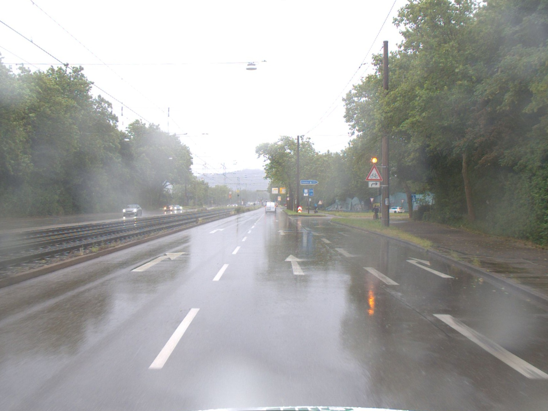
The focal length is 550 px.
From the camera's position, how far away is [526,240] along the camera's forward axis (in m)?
21.3

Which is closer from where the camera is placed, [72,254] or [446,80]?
[72,254]

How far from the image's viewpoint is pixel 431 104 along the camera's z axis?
28744 mm

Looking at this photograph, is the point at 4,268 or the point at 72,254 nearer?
the point at 4,268

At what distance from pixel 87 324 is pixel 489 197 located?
26213 millimetres

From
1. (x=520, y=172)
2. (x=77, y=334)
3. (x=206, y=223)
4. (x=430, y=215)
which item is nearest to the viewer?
(x=77, y=334)

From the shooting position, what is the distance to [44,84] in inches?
2405

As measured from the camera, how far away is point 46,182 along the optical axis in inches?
2499

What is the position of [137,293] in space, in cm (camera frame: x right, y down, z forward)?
(-238, 147, 971)

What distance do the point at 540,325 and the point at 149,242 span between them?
1622 cm

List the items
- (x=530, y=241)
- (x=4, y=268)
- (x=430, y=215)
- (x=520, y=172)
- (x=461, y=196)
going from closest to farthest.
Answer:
(x=4, y=268), (x=530, y=241), (x=520, y=172), (x=461, y=196), (x=430, y=215)

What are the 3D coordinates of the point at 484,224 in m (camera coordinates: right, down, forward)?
(11.52, 1.01, 30.05)

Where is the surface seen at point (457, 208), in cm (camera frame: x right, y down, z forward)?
(1271, 18, 3818)

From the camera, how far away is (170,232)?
1067 inches

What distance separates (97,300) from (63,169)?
63941 mm

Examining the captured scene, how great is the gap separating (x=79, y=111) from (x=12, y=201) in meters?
13.6

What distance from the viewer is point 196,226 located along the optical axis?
3464cm

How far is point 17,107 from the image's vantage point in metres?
57.0

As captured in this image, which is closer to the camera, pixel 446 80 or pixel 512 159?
pixel 512 159

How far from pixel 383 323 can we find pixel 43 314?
471cm

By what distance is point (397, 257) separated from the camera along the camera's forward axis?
35.9 m

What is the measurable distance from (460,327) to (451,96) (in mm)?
23106

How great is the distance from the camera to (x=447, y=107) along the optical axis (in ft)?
110
